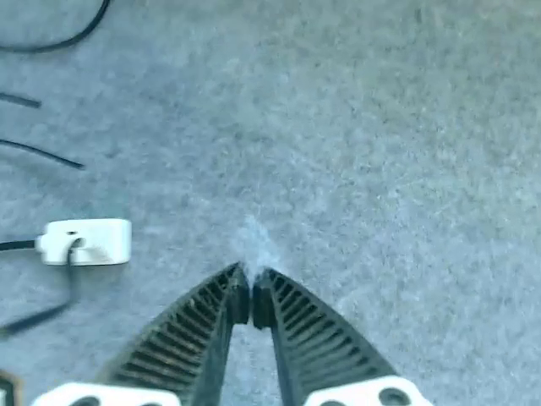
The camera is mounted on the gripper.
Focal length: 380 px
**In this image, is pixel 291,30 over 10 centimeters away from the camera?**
Yes.

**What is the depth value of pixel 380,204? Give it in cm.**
That's 27.5 centimeters.

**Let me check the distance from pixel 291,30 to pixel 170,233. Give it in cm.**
approx 17.2 centimeters

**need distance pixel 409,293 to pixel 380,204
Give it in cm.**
They're about 6.5 centimeters apart.

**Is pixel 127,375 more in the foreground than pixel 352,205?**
Yes.

